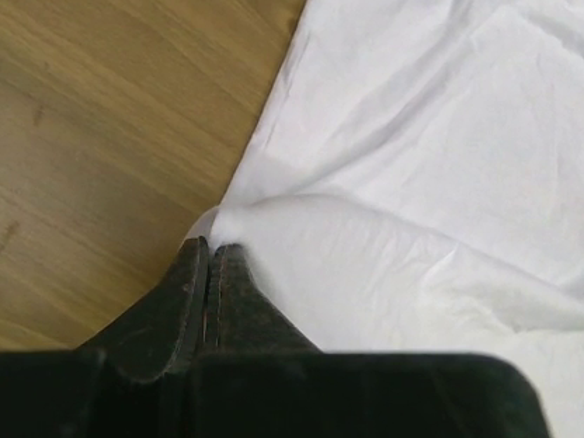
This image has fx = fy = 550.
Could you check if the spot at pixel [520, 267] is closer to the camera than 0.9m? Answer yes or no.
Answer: Yes
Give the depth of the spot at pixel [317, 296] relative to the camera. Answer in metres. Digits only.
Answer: 0.307
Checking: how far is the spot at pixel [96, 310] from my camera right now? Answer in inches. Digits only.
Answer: 10.1
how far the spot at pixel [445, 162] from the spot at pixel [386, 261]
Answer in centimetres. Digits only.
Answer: 8.7
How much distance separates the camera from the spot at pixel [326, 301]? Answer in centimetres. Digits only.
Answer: 31.0
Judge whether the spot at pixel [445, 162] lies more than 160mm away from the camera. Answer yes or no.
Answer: Yes
